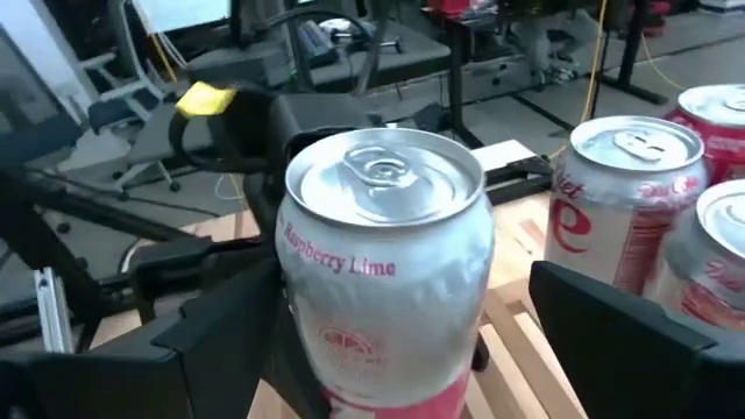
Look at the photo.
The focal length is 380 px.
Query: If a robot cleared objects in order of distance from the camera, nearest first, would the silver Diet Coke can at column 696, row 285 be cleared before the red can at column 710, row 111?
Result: Yes.
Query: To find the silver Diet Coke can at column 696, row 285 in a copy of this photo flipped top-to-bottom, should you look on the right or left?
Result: Right.
